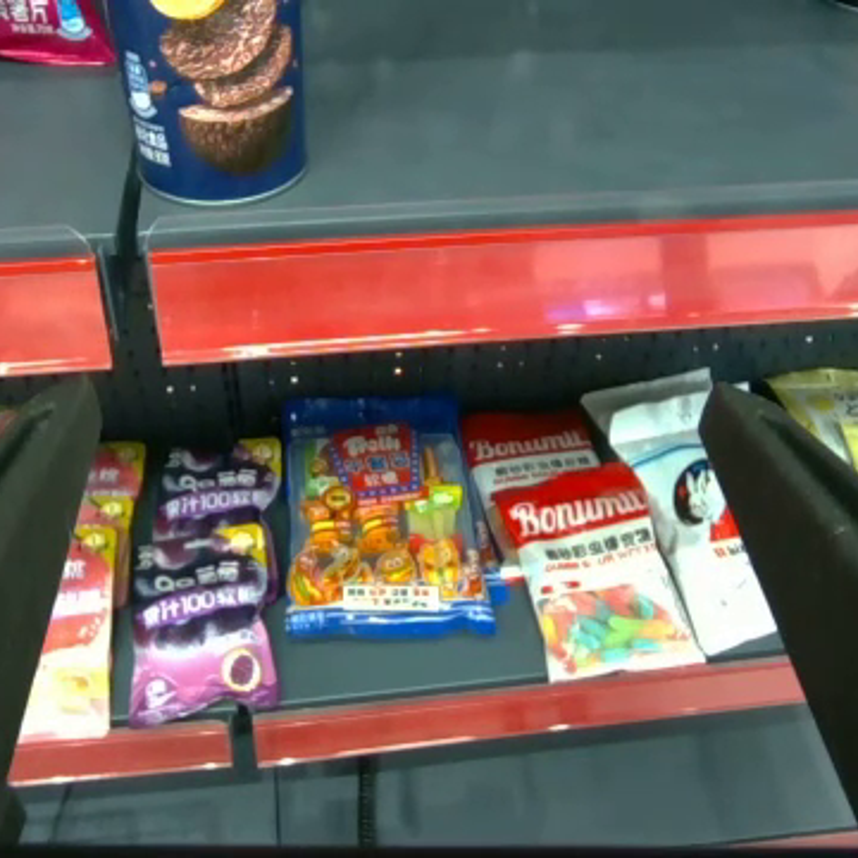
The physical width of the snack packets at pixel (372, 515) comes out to 152 mm.
